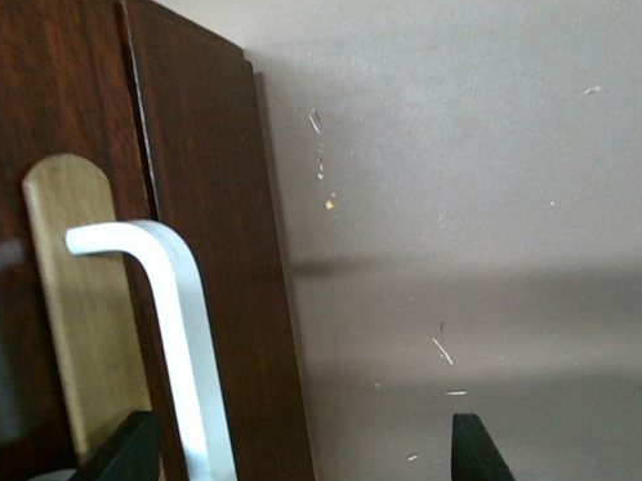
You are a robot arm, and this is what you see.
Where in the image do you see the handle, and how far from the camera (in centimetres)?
<178, 348>, 13.3 cm
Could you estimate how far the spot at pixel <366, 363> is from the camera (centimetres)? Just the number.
28.1
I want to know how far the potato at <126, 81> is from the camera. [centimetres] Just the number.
Not in frame.
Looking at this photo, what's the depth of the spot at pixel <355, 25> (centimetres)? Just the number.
25.9
